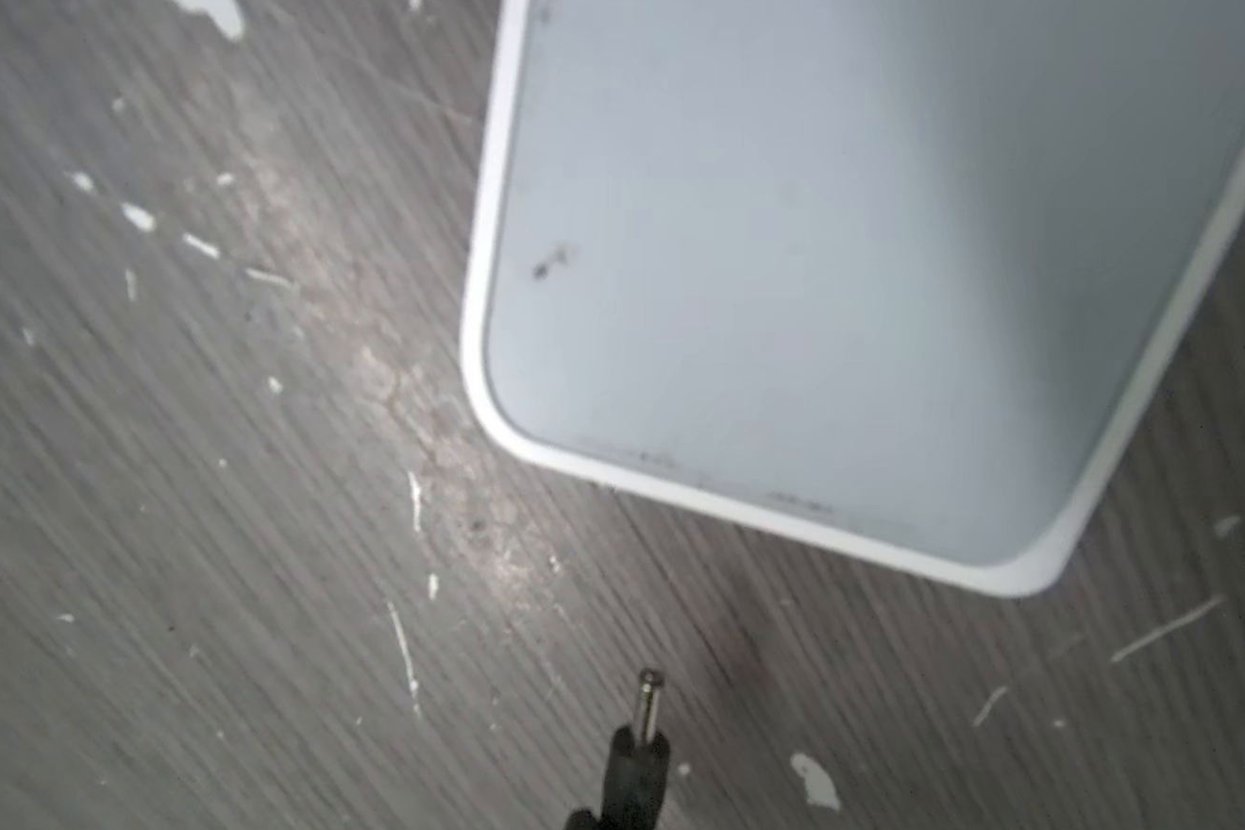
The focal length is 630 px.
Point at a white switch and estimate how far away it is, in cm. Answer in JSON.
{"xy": [807, 230], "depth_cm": 8.1}
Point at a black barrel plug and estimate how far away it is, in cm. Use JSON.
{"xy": [639, 770], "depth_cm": 8.4}
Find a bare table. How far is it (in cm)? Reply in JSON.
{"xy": [71, 525], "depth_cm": 10.6}
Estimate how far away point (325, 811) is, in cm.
12.1
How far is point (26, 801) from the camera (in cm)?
12.8
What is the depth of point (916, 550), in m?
0.094
